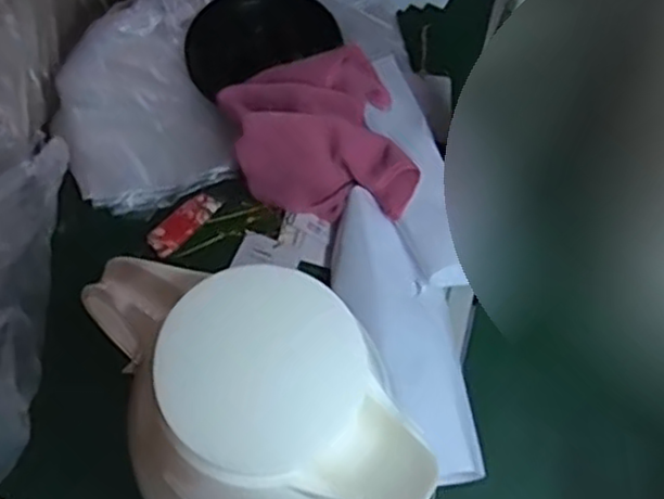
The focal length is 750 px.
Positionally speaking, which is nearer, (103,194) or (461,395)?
(461,395)

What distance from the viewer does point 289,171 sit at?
1.954 feet

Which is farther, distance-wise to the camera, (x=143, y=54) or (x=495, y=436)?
(x=143, y=54)

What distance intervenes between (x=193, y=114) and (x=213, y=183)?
0.074m

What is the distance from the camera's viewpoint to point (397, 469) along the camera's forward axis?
31.6cm

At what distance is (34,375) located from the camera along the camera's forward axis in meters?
0.523

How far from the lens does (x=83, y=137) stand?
62.1 cm

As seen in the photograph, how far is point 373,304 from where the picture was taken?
561 mm

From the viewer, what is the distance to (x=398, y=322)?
1.807 ft

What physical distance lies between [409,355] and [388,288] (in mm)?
55

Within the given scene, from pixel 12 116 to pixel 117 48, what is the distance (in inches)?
5.58

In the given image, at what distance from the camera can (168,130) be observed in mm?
641

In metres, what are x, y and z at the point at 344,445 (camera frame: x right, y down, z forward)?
(0.005, 0.081, 0.316)

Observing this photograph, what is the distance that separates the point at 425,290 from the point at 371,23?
29.2cm

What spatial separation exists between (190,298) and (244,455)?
0.070 metres

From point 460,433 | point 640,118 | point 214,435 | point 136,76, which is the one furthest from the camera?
point 640,118

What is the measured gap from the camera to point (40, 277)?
57.8 centimetres

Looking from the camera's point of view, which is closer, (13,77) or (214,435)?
(214,435)

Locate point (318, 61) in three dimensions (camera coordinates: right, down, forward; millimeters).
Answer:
(-12, -163, 642)

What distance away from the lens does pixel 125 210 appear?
611 mm

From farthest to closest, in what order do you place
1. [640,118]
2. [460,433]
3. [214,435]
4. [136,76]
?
[640,118]
[136,76]
[460,433]
[214,435]

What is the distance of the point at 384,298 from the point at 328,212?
0.095 metres

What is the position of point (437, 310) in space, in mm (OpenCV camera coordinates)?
(77, 45, 565)
